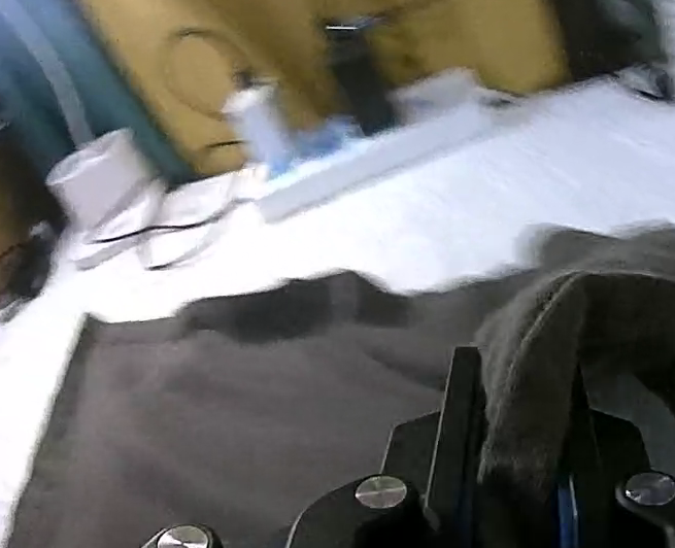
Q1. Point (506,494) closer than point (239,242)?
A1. yes

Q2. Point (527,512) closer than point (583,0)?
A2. yes

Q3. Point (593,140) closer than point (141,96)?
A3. yes

